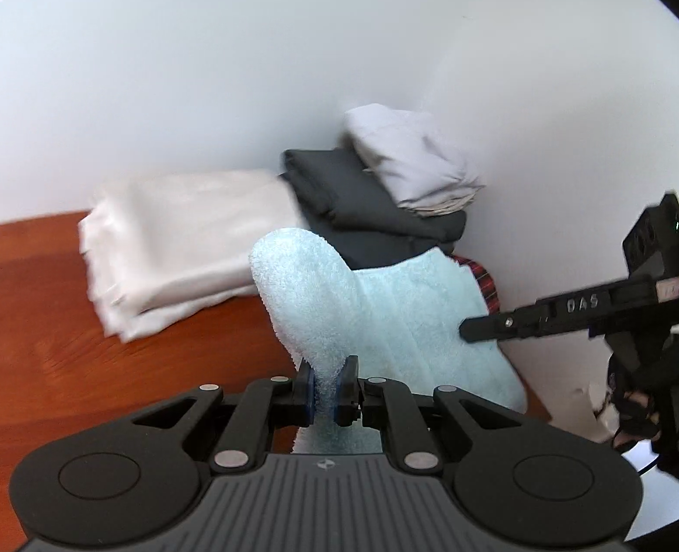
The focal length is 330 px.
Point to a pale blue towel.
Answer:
(393, 308)

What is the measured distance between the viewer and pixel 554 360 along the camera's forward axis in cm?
45.3

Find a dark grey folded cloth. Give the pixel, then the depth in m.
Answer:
(358, 199), 0.405 m

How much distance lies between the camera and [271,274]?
13.1 cm

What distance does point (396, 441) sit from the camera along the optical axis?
65 millimetres

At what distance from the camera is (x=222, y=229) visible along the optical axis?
1.162ft

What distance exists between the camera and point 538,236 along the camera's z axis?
1.493 feet

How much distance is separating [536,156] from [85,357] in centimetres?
67.7

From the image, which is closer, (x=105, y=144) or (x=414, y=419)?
(x=414, y=419)

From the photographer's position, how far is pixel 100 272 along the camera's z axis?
0.915ft

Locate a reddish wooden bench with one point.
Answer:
(118,347)

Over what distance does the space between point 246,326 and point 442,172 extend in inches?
13.56

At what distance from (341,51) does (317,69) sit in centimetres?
5.3

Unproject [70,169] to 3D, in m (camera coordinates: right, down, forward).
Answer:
(-0.399, -0.165, 0.335)

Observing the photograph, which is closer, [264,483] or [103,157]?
[264,483]

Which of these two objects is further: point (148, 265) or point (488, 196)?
point (488, 196)

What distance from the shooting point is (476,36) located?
0.46 m

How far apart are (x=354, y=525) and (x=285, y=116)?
0.55 m

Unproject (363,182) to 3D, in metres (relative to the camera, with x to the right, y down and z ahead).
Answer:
(0.034, -0.132, 0.438)

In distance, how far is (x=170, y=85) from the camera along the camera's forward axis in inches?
13.85

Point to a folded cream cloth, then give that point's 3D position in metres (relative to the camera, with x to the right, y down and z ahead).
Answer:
[176,247], at (-0.175, -0.032, 0.315)

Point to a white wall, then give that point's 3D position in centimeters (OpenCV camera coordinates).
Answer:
(206, 82), at (-19.0, -28.4, 37.9)
